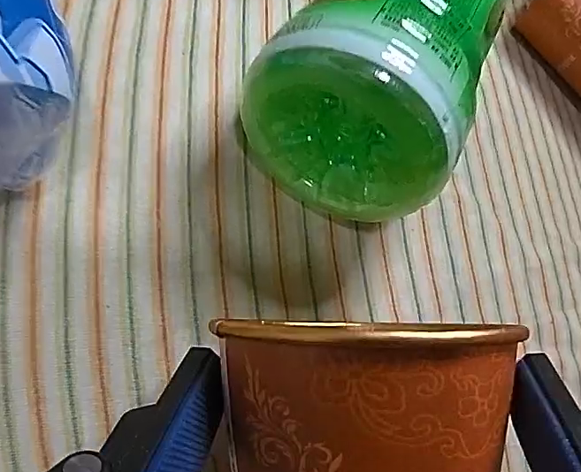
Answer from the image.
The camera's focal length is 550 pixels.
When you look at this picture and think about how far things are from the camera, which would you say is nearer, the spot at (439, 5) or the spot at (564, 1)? spot at (439, 5)
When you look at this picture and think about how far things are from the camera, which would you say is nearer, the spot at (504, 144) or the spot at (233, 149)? spot at (233, 149)
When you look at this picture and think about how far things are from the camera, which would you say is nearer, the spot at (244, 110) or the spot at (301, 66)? spot at (301, 66)
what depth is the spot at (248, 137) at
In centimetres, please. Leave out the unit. 16.6
